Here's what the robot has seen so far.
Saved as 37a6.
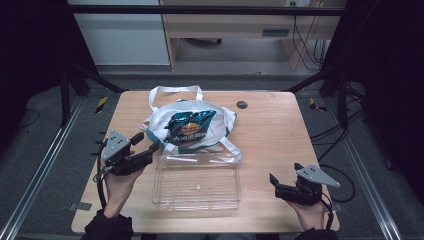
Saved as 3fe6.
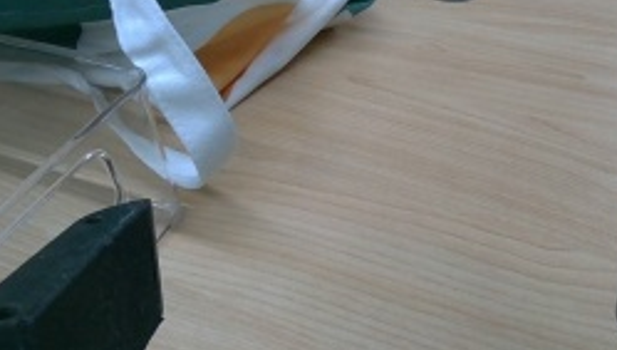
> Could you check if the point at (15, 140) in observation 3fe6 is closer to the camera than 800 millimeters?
Yes
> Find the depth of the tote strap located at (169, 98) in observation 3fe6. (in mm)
223
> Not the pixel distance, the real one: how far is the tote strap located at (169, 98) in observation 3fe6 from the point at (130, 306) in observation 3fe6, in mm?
149
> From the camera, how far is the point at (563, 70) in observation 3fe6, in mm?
344
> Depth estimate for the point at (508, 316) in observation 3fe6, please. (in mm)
214
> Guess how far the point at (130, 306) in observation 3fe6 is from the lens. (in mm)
86
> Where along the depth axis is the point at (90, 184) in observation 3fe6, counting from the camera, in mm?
287
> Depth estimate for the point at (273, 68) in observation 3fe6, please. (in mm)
347
